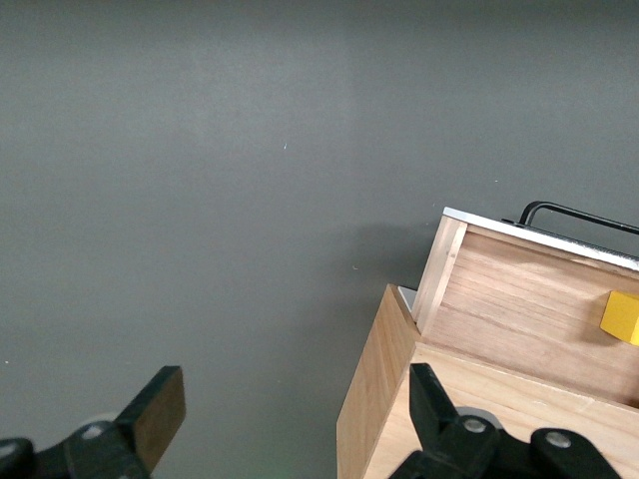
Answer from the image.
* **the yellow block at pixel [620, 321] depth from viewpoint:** 17.0 inches
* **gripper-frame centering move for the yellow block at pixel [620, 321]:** right by 13.6 inches and down by 1.9 inches
